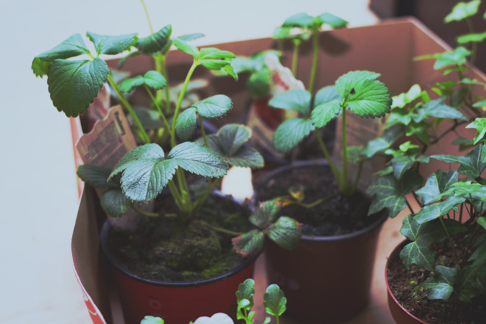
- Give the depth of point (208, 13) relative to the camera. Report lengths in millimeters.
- 851 millimeters
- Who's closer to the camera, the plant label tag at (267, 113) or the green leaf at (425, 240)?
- the green leaf
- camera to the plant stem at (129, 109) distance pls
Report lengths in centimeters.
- 55.2 centimeters
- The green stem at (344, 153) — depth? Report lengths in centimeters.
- 59.1 centimeters
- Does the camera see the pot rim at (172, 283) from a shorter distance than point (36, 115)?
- yes
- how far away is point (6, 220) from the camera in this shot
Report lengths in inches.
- 26.5 inches
